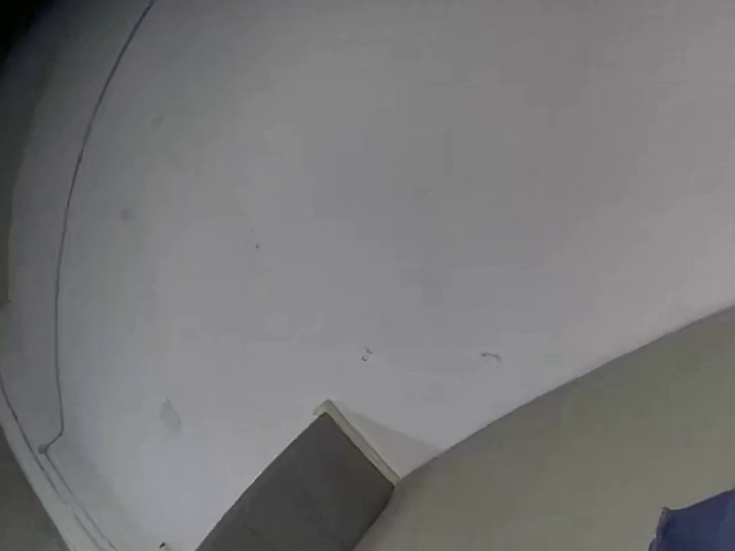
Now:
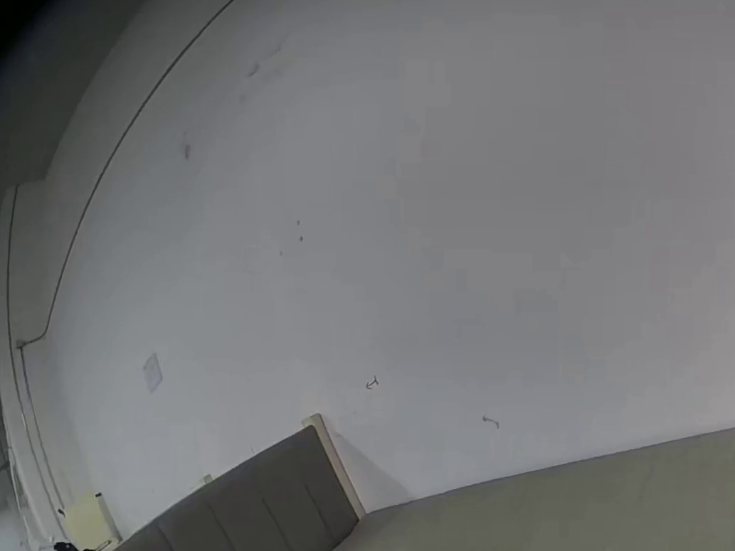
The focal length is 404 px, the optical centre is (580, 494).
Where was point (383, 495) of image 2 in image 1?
[412, 456]
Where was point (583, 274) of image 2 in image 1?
[536, 179]
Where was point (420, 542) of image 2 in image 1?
[446, 496]
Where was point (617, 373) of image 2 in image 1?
[604, 271]
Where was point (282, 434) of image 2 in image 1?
[298, 430]
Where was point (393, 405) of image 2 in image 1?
[393, 369]
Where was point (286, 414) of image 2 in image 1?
[299, 411]
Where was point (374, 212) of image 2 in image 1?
[312, 195]
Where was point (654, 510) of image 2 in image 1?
[666, 406]
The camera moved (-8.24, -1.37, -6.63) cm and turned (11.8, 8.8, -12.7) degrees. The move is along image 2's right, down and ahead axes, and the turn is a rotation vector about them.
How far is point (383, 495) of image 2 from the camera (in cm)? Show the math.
Match in image 1: (412, 456)
Lens distortion: too large to triangulate
Depth by eye ≈ 127.0 cm
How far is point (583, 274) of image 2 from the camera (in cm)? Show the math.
Match in image 1: (536, 179)
Lens distortion: too large to triangulate
Depth by eye ≈ 89.5 cm
